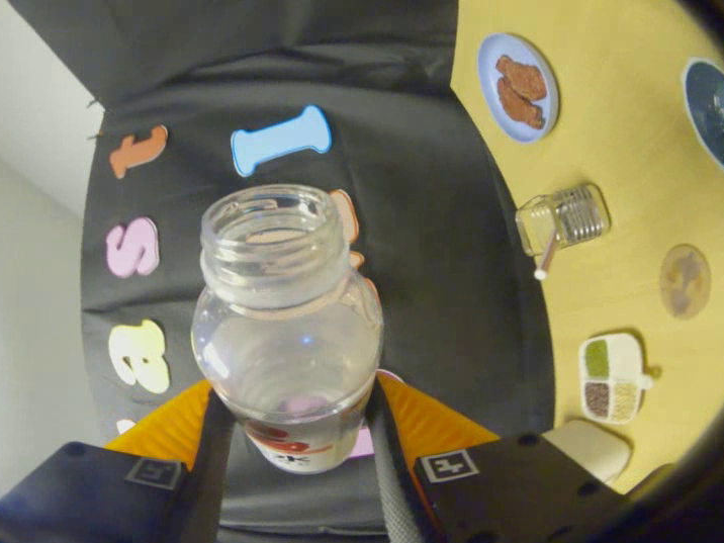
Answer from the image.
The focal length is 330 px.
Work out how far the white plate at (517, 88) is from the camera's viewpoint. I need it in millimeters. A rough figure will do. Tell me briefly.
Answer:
The white plate at (517, 88) sits 421 millimetres from the camera.
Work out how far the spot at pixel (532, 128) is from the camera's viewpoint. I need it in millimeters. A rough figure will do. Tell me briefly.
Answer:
The spot at pixel (532, 128) sits 442 millimetres from the camera.
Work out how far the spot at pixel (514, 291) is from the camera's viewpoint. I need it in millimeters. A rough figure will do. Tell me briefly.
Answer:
The spot at pixel (514, 291) sits 690 millimetres from the camera.
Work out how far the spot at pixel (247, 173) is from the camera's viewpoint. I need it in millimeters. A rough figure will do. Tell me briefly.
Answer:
The spot at pixel (247, 173) sits 836 millimetres from the camera.
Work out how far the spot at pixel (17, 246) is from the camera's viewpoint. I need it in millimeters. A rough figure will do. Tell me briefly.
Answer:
The spot at pixel (17, 246) sits 1203 millimetres from the camera.
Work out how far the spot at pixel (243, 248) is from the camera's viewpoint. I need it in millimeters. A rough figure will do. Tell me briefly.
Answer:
The spot at pixel (243, 248) sits 74 millimetres from the camera.
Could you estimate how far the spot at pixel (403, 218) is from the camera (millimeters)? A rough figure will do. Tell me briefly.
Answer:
From where the picture was taken, the spot at pixel (403, 218) is about 748 millimetres away.
